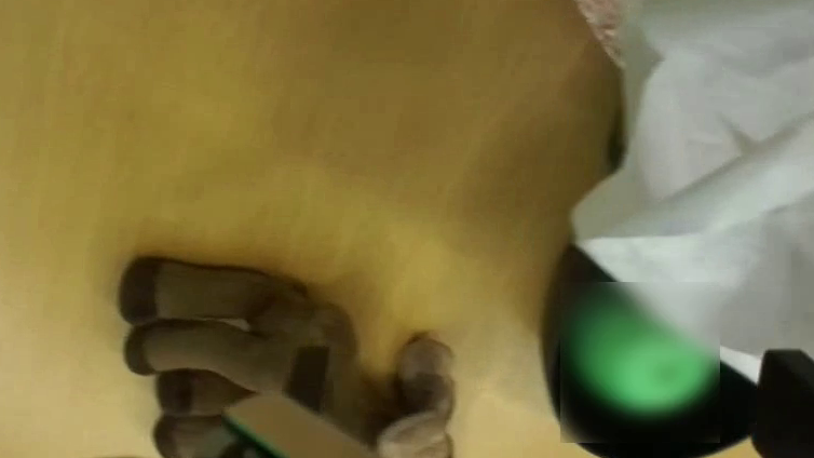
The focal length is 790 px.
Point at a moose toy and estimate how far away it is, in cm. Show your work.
Location: (212, 348)
Edges: (124, 354), (454, 387)
Span in the image = sqrt((454 - 124)^2 + (387 - 354)^2) = 332 px
True span: about 19.0 cm
Distance from the camera = focal length * true span / span in the image = 790 * 19.0 / 332 = 45.2 cm
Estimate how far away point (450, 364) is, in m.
0.486
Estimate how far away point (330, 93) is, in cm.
38.4
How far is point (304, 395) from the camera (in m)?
0.138
